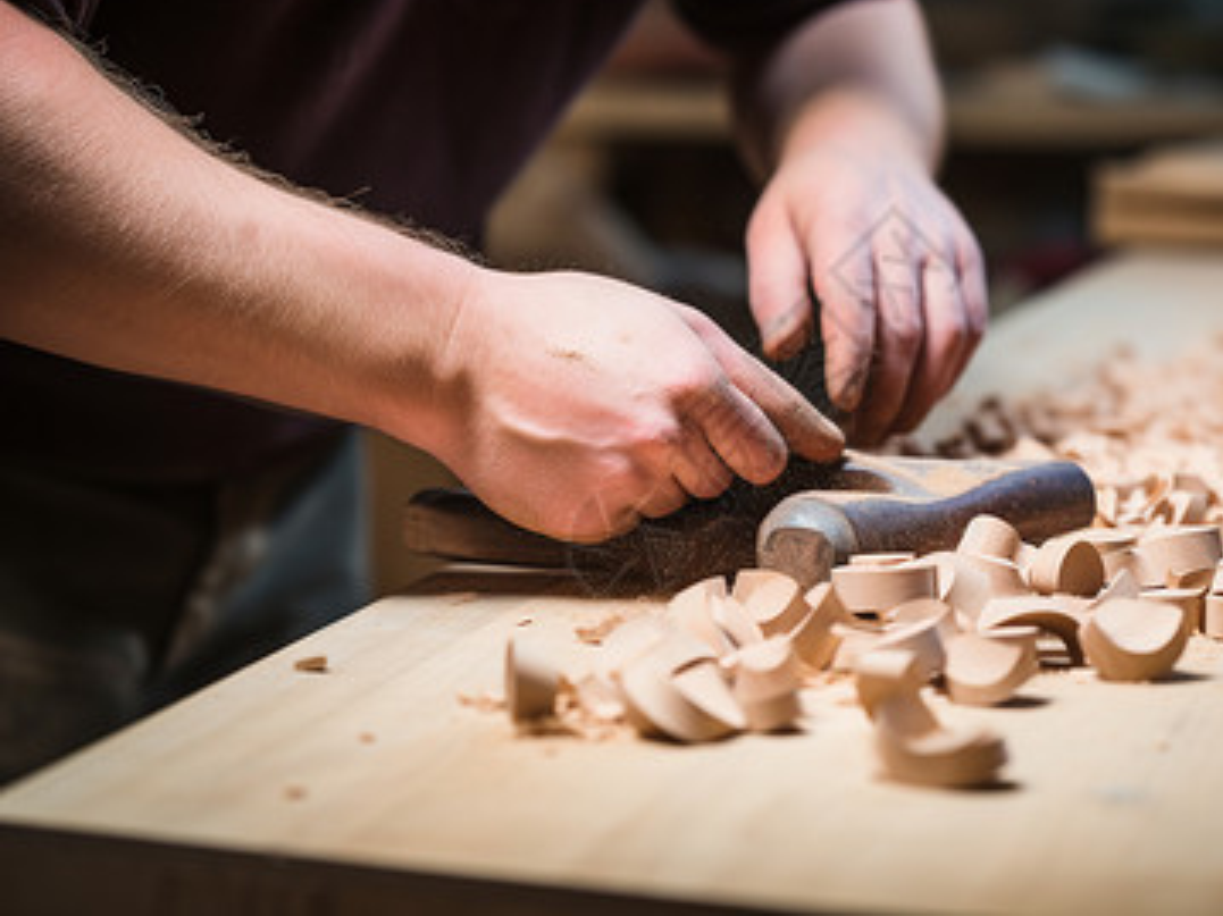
length estimate for the tool on bench at (781, 522)	26.1 centimeters
the tool on bench at (781, 522) z distance from camera	101.1 centimeters
